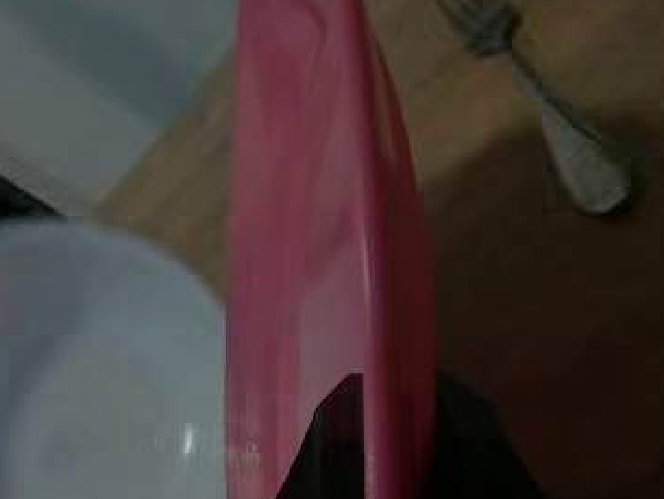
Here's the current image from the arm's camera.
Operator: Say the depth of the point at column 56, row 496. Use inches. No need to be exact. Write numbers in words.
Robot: ten inches
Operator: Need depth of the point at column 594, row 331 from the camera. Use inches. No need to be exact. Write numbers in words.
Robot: seven inches
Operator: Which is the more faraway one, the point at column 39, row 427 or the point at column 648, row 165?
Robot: the point at column 39, row 427
